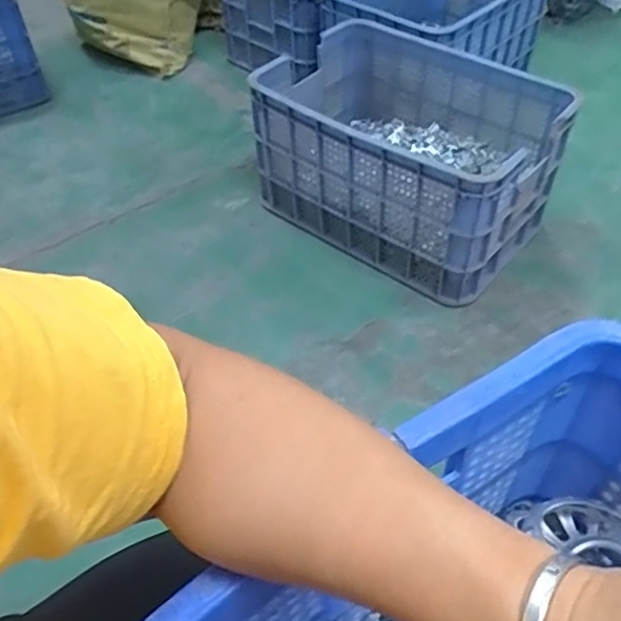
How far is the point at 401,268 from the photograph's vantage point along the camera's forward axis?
3.982 ft

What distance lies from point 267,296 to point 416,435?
92.7 centimetres

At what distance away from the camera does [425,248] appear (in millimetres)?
1161

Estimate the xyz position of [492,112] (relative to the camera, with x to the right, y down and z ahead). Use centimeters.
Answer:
(35.5, -38.6, 125.1)

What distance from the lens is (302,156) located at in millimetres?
1230

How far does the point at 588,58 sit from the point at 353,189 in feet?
3.43

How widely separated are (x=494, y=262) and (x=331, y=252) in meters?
0.32

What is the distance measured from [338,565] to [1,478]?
0.412ft

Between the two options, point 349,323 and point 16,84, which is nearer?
point 349,323

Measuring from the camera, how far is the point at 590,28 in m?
1.90

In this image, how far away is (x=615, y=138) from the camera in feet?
5.09

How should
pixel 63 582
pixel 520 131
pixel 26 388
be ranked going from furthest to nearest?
pixel 520 131
pixel 63 582
pixel 26 388

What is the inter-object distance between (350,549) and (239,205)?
1.25 metres

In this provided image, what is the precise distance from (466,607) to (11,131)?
2115 millimetres

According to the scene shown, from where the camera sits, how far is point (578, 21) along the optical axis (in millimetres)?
1916

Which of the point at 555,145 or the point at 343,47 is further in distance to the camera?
the point at 343,47

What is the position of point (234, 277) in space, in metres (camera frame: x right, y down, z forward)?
(-0.151, -0.065, 1.278)

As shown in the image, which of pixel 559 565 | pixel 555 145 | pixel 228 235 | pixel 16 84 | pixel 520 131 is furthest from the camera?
pixel 16 84

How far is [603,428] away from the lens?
0.43 m

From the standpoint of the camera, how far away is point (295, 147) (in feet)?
3.96

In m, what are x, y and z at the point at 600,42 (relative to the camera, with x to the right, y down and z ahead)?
(0.834, -0.771, 1.843)

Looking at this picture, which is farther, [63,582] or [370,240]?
[370,240]

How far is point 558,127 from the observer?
1095 millimetres
